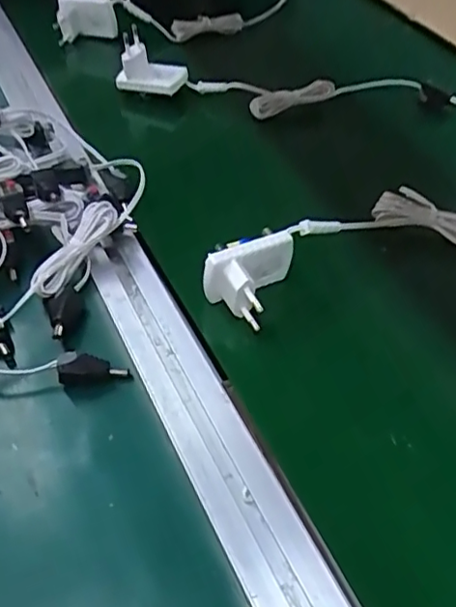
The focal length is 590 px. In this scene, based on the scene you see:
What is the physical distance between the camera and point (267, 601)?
25.8cm

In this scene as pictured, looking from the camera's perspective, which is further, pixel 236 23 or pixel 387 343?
pixel 236 23

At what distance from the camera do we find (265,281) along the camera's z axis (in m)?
0.393

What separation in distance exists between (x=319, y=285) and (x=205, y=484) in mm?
169

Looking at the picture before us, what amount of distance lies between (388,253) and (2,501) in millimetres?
300

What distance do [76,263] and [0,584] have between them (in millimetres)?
199

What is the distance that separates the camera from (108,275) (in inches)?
15.97

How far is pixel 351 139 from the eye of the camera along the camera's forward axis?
1.858ft

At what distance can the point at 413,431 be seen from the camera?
450 mm

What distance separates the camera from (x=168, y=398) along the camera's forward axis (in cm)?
33.1

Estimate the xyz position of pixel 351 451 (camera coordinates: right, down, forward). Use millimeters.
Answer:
(92, 111, 440)

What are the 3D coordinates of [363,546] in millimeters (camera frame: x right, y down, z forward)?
(105, 188, 451)

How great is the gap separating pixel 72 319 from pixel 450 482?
1.028 feet

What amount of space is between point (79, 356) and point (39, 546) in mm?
106

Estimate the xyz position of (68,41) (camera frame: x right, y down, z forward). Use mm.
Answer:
(-167, -273, 634)

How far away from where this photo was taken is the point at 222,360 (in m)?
0.409

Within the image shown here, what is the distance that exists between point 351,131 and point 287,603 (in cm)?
43.3

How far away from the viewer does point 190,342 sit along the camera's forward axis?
0.361 meters

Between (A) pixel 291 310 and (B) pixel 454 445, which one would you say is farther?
(B) pixel 454 445

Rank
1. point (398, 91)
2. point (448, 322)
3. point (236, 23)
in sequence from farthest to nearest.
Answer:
1. point (236, 23)
2. point (398, 91)
3. point (448, 322)

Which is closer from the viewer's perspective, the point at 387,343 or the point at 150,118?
the point at 387,343

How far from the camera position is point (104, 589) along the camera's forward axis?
0.862 ft

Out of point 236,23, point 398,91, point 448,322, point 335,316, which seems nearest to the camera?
point 335,316
